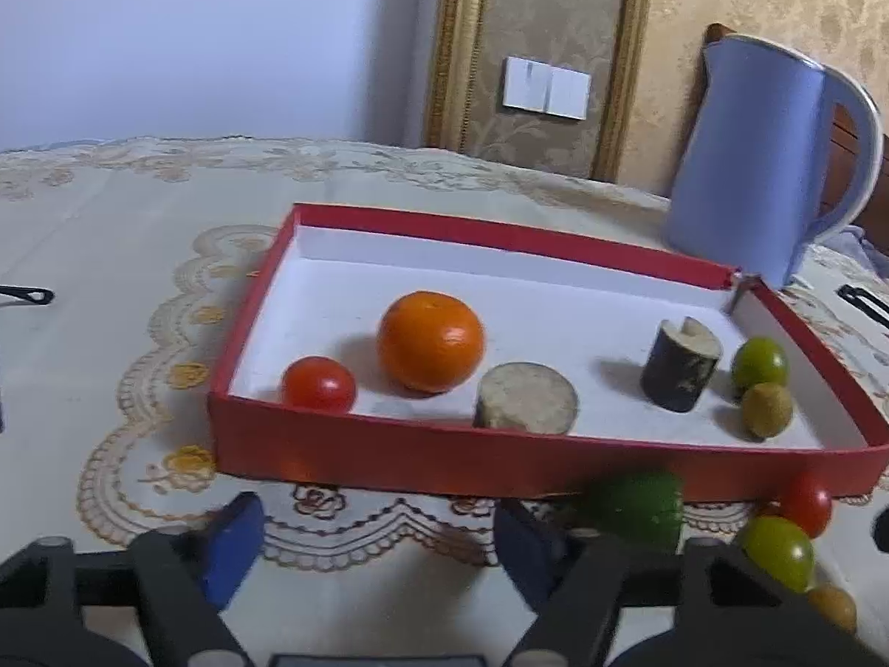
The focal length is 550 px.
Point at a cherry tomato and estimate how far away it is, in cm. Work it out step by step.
Pixel: (314, 381)
Edge pixels: (282, 378), (356, 388)
Apparent size = √((356 - 282)² + (388 - 378)²) = 75 px
Real size ≈ 2.6 cm
Distance from the camera = focal length × real size / apparent size = 550 × 2.6 / 75 = 19.1 cm
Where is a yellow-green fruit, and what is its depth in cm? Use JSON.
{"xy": [765, 408], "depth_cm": 21.7}
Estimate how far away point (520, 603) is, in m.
0.149
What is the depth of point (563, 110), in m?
0.869
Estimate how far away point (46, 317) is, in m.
0.249
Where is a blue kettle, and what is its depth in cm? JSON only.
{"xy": [745, 204], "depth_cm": 39.7}
